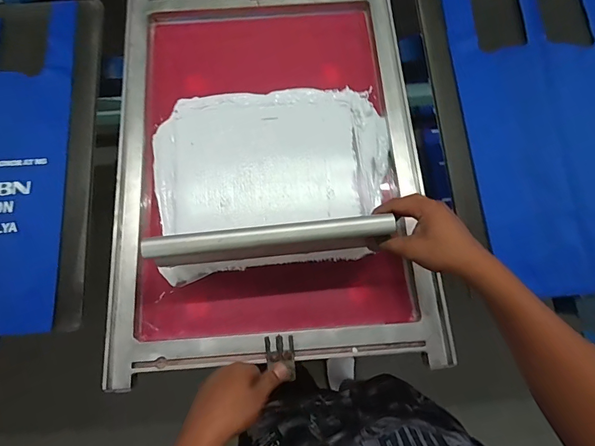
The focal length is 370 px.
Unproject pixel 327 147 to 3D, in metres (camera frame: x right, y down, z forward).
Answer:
(0.050, -0.129, 0.621)

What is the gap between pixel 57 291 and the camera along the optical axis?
569 mm

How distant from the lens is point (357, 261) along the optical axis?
0.58 m

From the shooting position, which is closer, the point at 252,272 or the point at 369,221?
the point at 369,221

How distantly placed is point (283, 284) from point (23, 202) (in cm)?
45.3

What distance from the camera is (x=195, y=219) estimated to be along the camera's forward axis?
58.3 centimetres

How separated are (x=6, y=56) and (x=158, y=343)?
586 mm

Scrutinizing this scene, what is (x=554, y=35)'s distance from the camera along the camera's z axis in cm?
68.0

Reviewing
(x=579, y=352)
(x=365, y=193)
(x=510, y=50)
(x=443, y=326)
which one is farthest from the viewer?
(x=510, y=50)

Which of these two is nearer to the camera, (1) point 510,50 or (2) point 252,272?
(2) point 252,272

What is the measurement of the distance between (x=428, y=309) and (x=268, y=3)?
577 mm

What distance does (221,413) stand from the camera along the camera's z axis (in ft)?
1.37

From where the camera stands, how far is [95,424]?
134.4 cm

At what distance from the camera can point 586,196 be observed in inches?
25.38

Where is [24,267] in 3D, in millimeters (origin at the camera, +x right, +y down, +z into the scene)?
(-444, 71, 587)

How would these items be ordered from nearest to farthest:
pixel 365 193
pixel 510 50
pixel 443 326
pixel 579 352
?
pixel 579 352
pixel 443 326
pixel 365 193
pixel 510 50

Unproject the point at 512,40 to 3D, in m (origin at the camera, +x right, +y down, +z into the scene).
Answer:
(0.394, -0.337, 0.676)

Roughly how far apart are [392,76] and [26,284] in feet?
2.26

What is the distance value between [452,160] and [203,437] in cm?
53.9

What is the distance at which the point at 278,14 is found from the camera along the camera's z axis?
0.63 meters

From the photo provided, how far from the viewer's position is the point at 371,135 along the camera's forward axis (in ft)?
2.03

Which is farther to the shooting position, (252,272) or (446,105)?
(446,105)

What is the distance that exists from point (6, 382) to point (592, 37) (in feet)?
6.44
